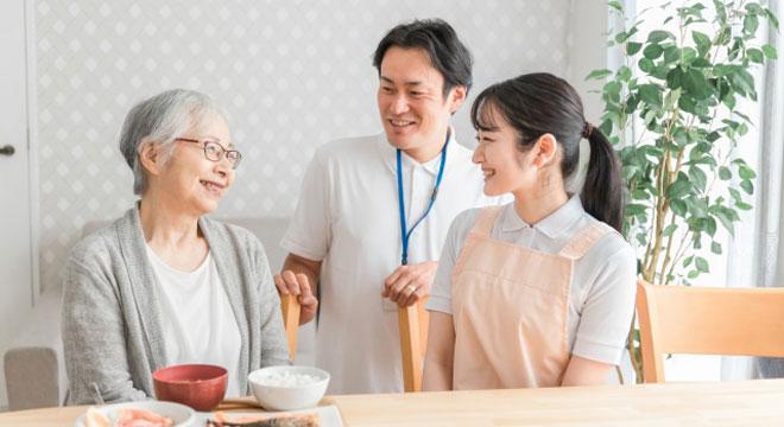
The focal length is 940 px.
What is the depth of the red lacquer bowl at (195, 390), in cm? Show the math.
Endpoints: (153, 386), (227, 386)
True span ≈ 11.5 cm
Span in the image = 227 − 153 = 74 px
Depth = focal length × true span ÷ span in the image = 940 × 11.5 ÷ 74 = 146.1 cm
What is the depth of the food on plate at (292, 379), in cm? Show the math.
Endpoints: (261, 378), (317, 378)
True span ≈ 9.2 cm
Span in the image = 317 − 261 = 56 px
Depth = focal length × true span ÷ span in the image = 940 × 9.2 ÷ 56 = 154.4 cm
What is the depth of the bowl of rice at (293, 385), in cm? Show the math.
Endpoints: (248, 383), (330, 379)
True span ≈ 13.1 cm
Span in the image = √((330 − 248)² + (383 − 379)²) = 82 px
Depth = focal length × true span ÷ span in the image = 940 × 13.1 ÷ 82 = 150.2 cm
